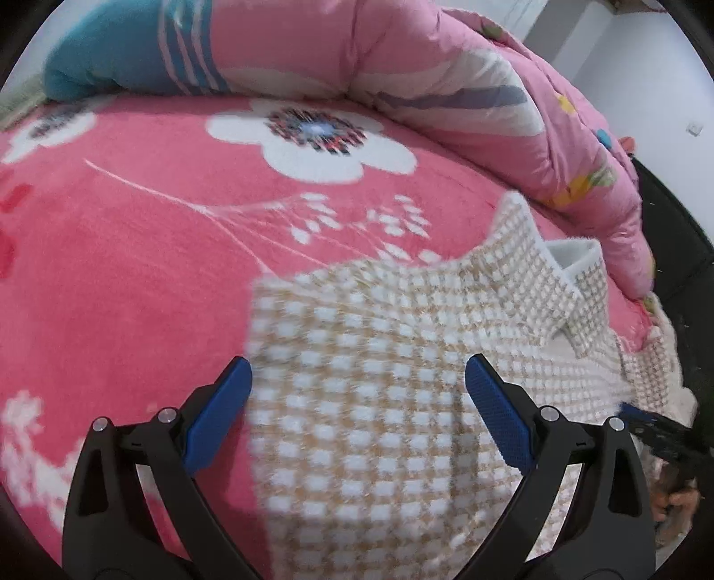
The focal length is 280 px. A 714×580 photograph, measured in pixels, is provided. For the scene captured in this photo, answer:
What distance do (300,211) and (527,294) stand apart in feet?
0.626

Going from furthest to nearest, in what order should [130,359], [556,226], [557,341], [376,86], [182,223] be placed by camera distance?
1. [556,226]
2. [376,86]
3. [557,341]
4. [182,223]
5. [130,359]

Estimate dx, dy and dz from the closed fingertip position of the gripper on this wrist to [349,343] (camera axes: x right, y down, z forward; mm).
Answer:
(-4, -8, -7)

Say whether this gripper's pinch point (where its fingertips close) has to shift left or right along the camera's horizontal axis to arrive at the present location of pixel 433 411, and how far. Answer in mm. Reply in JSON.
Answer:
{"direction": "right", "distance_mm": 36}

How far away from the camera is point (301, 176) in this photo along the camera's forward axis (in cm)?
22.9

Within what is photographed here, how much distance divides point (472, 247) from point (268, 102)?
0.341m

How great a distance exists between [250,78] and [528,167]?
45.6 cm

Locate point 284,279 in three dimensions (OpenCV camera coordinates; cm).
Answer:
(-4.2, -0.3, 15.5)

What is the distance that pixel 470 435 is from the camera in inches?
4.49

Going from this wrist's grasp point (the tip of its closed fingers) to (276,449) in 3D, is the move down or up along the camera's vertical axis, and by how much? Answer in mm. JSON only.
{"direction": "down", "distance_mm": 29}

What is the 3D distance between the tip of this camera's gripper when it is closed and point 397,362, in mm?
20

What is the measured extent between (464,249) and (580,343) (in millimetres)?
169

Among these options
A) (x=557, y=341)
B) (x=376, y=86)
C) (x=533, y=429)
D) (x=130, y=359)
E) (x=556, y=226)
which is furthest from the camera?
(x=556, y=226)

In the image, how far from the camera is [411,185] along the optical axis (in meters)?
0.280

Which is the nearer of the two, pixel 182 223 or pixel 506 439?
pixel 506 439

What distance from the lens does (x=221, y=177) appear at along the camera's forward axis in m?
0.193

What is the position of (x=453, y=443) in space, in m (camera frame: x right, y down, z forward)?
(0.046, 0.076, 0.110)

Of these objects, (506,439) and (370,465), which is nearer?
(506,439)

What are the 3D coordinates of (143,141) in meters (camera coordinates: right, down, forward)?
(-0.223, -0.150, 0.190)

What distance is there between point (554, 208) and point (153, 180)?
62.9cm

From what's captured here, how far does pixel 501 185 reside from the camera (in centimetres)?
40.6

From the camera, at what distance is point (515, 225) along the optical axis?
200 millimetres

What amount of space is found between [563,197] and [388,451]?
1.798 ft

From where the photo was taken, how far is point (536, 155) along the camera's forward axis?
0.350 metres

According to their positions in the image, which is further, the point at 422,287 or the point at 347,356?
the point at 422,287

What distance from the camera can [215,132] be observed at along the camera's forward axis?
234 millimetres

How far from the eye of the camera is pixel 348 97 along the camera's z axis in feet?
1.253
